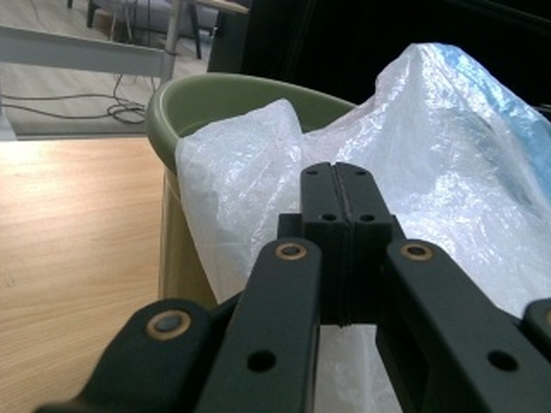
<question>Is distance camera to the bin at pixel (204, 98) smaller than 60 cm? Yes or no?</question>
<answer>yes</answer>
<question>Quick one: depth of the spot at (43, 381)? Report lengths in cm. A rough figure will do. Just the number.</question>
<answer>26</answer>
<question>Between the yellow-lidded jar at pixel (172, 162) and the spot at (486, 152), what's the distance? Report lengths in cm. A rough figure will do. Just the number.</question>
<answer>can't see any yellow-lidded jar</answer>
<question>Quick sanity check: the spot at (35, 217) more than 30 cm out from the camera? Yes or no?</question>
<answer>yes</answer>
